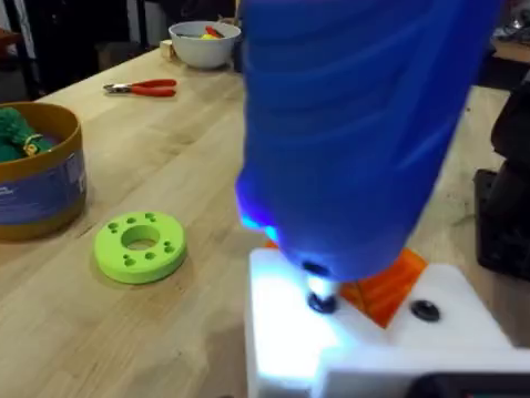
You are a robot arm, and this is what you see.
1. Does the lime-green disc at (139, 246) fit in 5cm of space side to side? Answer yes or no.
No.
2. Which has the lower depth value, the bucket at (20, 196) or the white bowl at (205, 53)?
The bucket is closest.
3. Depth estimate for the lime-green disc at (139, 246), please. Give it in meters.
The lime-green disc at (139, 246) sits about 0.409m away.
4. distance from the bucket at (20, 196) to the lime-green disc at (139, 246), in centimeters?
It comes to 11.9cm.
